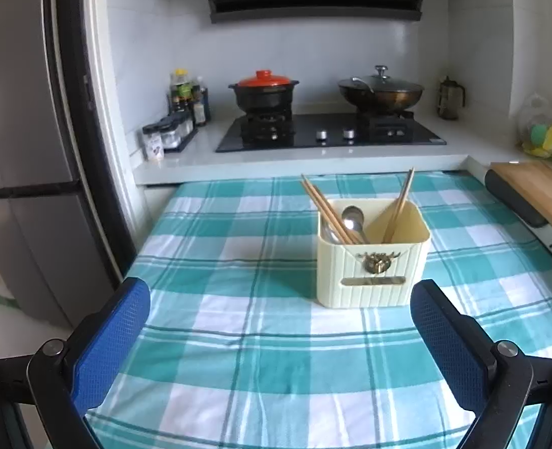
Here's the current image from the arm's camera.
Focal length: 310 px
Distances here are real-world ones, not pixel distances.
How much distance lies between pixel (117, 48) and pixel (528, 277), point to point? 1.145 metres
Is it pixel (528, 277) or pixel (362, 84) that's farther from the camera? pixel (362, 84)
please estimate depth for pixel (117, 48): 0.707 metres
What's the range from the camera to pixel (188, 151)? 0.968 metres
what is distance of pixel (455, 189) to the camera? 0.751 metres
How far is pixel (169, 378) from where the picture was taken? 0.372 metres
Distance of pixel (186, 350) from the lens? 0.413 metres
